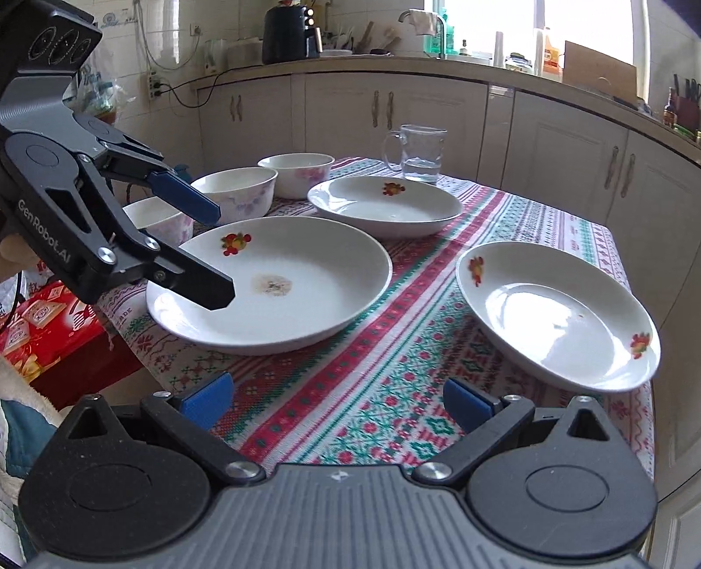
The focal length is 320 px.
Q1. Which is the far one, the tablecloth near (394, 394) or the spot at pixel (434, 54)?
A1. The spot at pixel (434, 54) is the more distant one.

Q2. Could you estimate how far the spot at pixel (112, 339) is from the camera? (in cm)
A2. I'd estimate 40.3 cm.

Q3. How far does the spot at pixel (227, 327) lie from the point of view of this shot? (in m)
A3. The camera is 0.223 m from the spot at pixel (227, 327).

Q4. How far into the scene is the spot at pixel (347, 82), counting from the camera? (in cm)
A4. Looks like 105.6 cm.

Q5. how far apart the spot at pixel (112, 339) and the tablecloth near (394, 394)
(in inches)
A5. roughly 17.1 in

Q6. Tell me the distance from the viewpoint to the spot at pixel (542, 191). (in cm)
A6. 86.5 cm from the camera.

